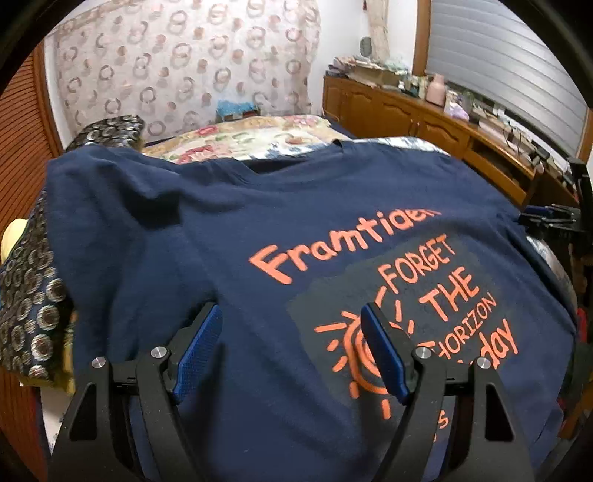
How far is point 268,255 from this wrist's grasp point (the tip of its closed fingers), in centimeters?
5.4

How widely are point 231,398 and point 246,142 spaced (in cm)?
104.6

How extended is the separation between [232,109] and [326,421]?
1.909 metres

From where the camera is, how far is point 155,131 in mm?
1433

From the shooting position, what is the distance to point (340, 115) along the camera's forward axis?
172.8 cm

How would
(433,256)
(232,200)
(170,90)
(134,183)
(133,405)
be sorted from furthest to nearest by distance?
(170,90), (232,200), (433,256), (134,183), (133,405)

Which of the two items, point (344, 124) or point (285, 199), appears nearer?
point (285, 199)

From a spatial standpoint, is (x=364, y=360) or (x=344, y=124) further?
(x=344, y=124)

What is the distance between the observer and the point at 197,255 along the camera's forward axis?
169mm

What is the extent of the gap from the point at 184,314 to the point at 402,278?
0.157 meters

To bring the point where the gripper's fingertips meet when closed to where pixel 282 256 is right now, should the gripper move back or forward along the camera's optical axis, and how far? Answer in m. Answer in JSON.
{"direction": "forward", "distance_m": 0.041}

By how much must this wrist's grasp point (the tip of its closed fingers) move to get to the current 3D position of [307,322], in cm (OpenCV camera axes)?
(1.0, 0.9, 0.7)

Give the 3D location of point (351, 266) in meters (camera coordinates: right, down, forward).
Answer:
(0.045, 0.011, 0.167)

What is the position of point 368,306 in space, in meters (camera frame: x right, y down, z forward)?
(0.038, 0.027, 0.105)

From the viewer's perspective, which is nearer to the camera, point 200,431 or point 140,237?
point 200,431

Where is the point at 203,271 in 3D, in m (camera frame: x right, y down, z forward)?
(-0.063, 0.015, 0.158)

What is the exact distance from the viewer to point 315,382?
0.365 ft

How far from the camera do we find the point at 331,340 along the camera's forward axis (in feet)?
0.424

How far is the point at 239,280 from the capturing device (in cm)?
15.6

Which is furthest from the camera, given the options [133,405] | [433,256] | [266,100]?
[266,100]

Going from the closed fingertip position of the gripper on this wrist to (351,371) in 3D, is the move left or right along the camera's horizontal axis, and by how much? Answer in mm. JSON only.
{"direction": "right", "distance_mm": 35}

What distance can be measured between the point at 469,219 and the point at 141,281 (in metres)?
0.327

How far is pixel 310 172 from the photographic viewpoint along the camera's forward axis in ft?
0.822

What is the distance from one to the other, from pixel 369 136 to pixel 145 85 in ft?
5.859

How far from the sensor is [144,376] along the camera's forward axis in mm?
56

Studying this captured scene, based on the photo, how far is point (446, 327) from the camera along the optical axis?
0.427ft

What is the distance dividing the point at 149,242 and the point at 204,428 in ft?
0.485
